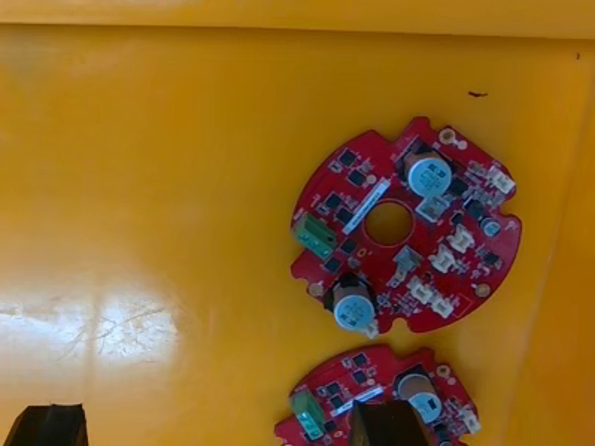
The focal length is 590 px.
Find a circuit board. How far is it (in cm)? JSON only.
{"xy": [460, 243], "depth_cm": 23.8}
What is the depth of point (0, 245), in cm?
24.9
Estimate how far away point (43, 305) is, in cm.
26.0
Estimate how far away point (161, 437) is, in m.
0.29
